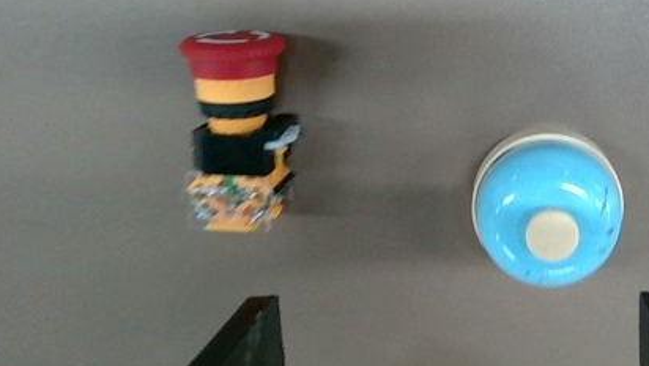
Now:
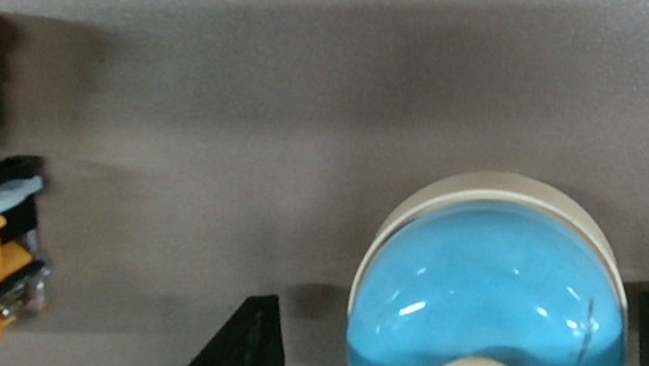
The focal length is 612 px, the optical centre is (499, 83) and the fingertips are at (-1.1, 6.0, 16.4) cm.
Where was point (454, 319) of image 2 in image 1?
[538, 194]
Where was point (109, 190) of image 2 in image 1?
[332, 134]
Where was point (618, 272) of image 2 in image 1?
[617, 184]
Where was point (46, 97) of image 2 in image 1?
[301, 81]
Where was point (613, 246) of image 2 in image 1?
[616, 167]
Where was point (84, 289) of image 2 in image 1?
[312, 191]
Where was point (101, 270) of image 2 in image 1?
[324, 180]
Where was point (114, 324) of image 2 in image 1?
[329, 210]
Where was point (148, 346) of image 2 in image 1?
[348, 222]
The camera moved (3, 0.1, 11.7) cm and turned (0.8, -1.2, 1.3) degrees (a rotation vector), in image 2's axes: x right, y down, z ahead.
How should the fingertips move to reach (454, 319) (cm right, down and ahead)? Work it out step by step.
In image 1: (538, 194)
Lens distortion: small
Corrected for the turn = (538, 194) rotated by (-0.8, 1.2, -1.3) degrees = (554, 202)
Shift in y = 202 - 319 = -117 px
Pixels from centre = 202 - 83 = 119 px
Depth = (focal length * move down - pixels from centre * move ahead) / shift = (612 * 0.1 - 119 * 11.7) / (-117) = (61.2 - 1392.3) / (-117) = -1331.1 / (-117) = 11.4 cm
Right of the camera = (x - centre x) * depth / focal length = (454 - 499) * 11.4 / 612 = -0.8 cm
Down from the camera = (y - centre y) * depth / focal length = (319 - 83) * 11.4 / 612 = 4.4 cm
Offset = (right, down, depth) - fingertips = (-0.8, 4.4, 11.4) - (-1.1, 6.0, 16.4) = (0.3, -1.6, -5.0) cm
Would closing now pinch that exact spot? no
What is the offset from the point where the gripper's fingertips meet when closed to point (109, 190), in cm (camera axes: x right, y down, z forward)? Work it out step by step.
In image 1: (332, 134)
Lens distortion: small
Corrected for the turn = (332, 134) rotated by (-0.8, 1.2, -1.3) degrees = (347, 146)
Shift in x = 347 - 109 = 238 px
Pixels from centre = 347 - 499 = -152 px
Depth = (focal length * move right - pixels from centre * move ahead) / shift = (612 * 3 - (-152) * 11.7) / 238 = (1836 - (-1778.4)) / 238 = 3614.4 / 238 = 15.2 cm
Right of the camera = (x - centre x) * depth / focal length = (109 - 499) * 15.2 / 612 = -9.7 cm
Down from the camera = (y - centre y) * depth / focal length = (190 - 83) * 15.2 / 612 = 2.7 cm
Offset = (right, down, depth) - fingertips = (-9.7, 2.7, 15.2) - (-1.1, 6.0, 16.4) = (-8.6, -3.3, -1.2) cm
Would closing now pinch that exact spot? no
